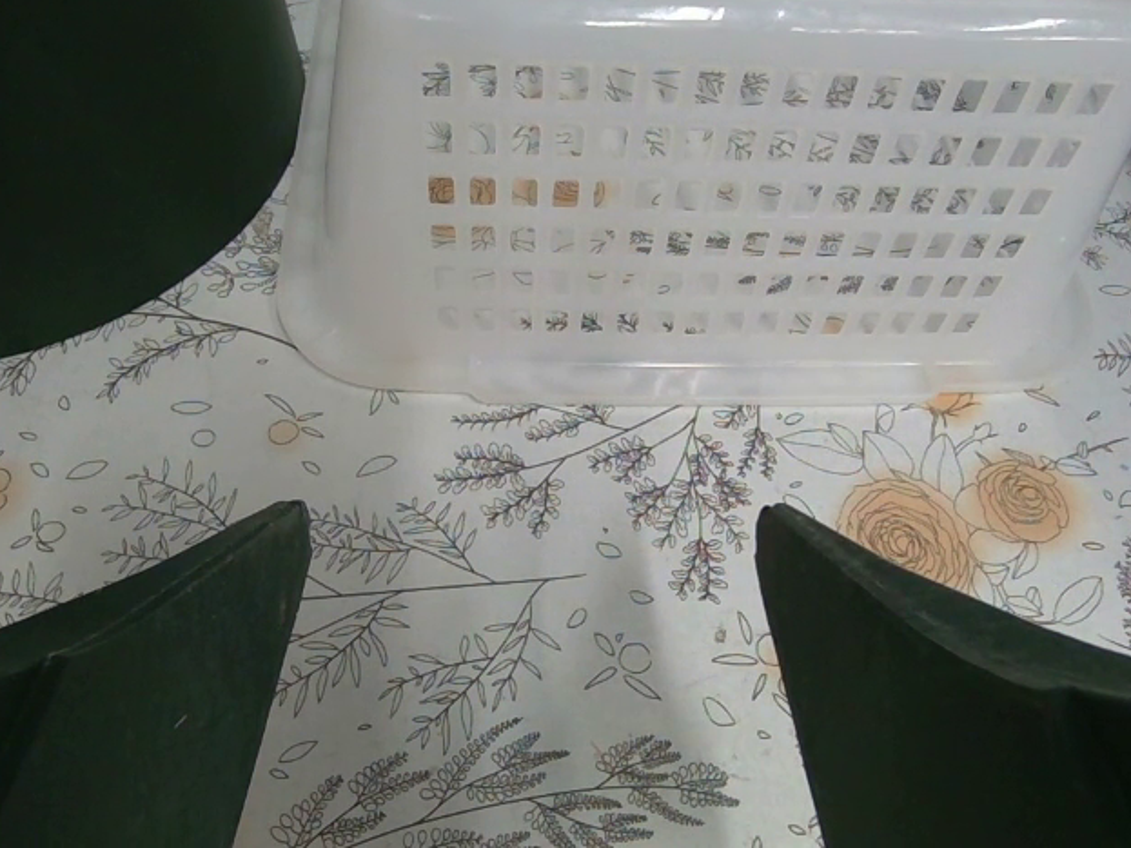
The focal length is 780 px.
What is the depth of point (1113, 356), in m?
0.25
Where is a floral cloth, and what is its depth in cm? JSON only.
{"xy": [529, 692], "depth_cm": 19.3}
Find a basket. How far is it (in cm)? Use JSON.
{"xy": [668, 189], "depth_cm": 19.6}
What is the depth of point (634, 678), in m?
0.20
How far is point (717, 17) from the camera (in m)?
0.17
